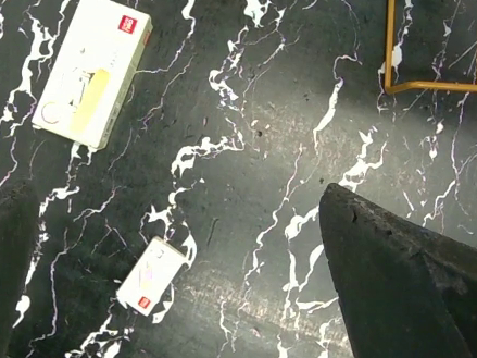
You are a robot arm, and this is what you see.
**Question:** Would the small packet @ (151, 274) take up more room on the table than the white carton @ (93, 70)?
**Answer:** no

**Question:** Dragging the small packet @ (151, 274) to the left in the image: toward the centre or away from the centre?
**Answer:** away from the centre

